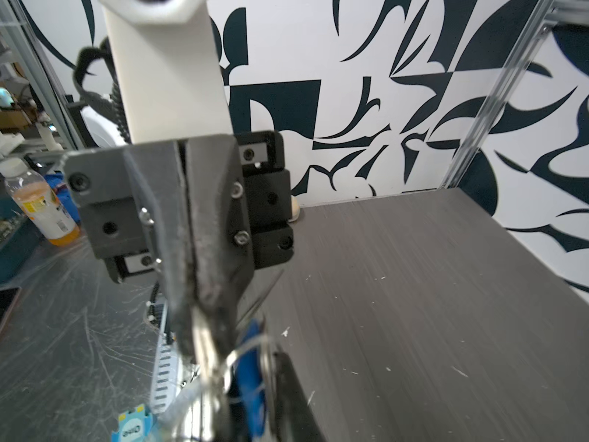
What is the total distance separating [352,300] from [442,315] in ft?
0.558

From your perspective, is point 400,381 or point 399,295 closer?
point 400,381

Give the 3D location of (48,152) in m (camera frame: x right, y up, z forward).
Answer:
(-0.895, 0.236, 0.799)

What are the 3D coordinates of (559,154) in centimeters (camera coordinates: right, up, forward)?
(57.4, 13.5, 61.7)

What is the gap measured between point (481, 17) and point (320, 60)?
0.352 m

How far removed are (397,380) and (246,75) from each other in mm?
609

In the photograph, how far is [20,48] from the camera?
37.8cm

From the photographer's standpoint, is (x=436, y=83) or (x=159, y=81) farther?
(x=436, y=83)

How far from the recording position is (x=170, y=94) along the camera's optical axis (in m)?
0.101

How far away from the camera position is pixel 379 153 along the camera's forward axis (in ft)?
2.458

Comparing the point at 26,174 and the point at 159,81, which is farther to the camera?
the point at 26,174

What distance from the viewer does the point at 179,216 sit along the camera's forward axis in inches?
2.89

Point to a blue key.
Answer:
(249, 364)

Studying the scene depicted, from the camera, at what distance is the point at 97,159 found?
90mm

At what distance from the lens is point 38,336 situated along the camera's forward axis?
0.396 meters

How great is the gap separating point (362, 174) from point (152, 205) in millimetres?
759

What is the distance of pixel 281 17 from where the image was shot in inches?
18.85

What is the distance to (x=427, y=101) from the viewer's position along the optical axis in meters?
0.680
